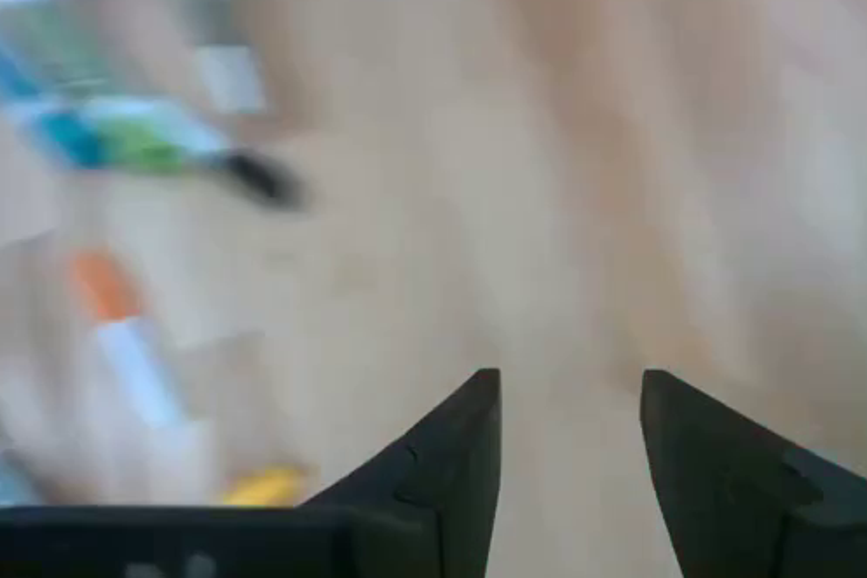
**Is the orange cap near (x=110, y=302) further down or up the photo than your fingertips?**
Up

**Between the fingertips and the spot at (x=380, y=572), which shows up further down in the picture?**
The spot at (x=380, y=572)

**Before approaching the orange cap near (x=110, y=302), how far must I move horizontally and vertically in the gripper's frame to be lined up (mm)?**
195 to the left and 39 down

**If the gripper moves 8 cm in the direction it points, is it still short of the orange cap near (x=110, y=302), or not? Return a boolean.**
True

